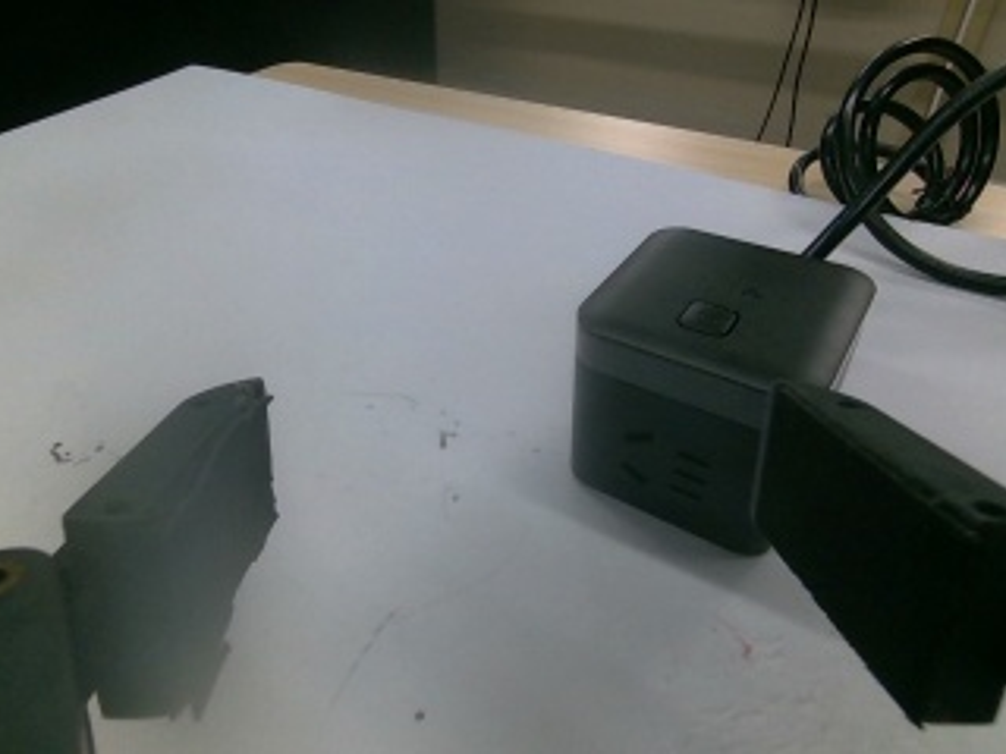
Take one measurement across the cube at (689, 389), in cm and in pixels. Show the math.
True size ~ 7.8 cm
Endpoints: (638, 507), (753, 242)
Size in pixels = sqrt((753 - 638)**2 + (507 - 242)**2) = 289 px
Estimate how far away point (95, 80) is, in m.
0.858
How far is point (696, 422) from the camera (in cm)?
16.0
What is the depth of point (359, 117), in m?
0.450
